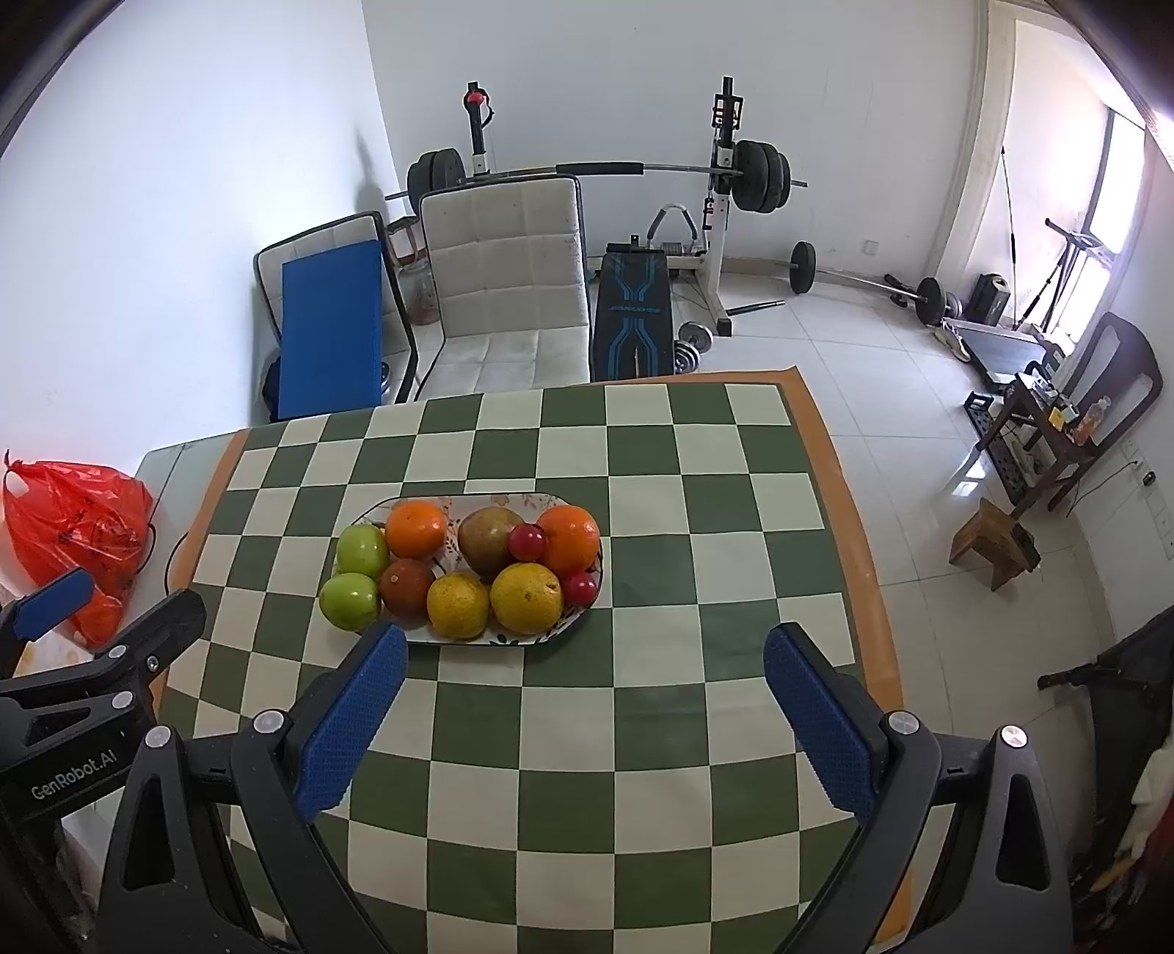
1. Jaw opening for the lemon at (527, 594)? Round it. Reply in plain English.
The real width of the lemon at (527, 594) is roughly 6 centimeters.
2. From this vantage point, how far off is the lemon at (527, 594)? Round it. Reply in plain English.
Measured from the camera, the lemon at (527, 594) is 35 centimeters away.
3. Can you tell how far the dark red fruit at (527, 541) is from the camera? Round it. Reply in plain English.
The depth of the dark red fruit at (527, 541) is 38 centimeters.
